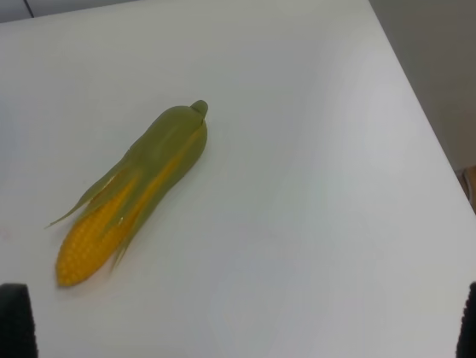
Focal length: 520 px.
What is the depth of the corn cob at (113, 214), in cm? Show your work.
True span ≈ 17.2 cm
Edge pixels: (55, 272), (205, 123)
Apparent span = √((205 − 55)² + (272 − 123)²) = 211 px
Depth = focal length × true span ÷ apparent span = 520 × 17.2 ÷ 211 = 42.4 cm
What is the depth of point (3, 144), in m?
0.504
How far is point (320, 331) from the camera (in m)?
0.366
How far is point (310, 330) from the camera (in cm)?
36.7
